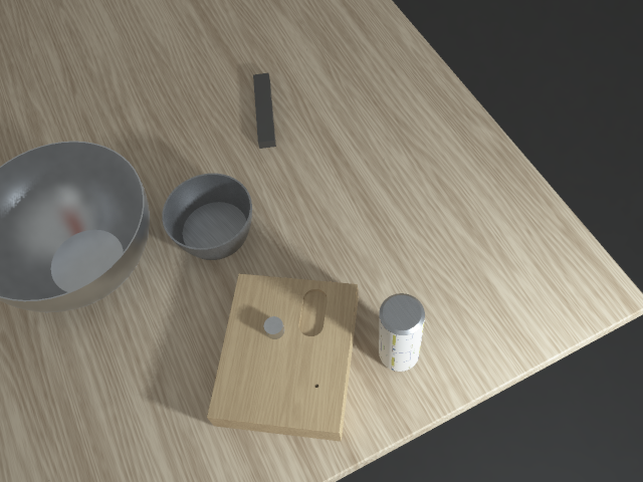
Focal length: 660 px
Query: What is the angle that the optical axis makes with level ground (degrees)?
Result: 60
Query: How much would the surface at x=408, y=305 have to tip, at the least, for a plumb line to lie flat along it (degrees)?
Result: 90
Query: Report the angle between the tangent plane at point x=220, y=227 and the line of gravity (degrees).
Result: 90
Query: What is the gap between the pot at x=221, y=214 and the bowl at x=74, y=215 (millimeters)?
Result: 20
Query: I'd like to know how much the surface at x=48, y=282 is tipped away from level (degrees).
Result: 40
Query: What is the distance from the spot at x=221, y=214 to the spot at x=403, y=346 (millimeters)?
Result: 372
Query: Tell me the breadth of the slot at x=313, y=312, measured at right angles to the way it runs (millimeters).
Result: 32
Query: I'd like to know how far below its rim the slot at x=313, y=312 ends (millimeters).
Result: 6
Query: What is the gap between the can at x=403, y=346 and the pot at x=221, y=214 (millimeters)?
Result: 240
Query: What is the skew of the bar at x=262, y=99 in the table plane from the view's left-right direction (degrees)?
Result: 84
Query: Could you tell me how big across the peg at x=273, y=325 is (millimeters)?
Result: 25
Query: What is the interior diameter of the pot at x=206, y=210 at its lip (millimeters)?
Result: 125
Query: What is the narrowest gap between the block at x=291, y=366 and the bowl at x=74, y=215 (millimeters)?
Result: 132
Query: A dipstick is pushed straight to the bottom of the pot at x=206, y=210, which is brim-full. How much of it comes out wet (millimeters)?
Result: 53
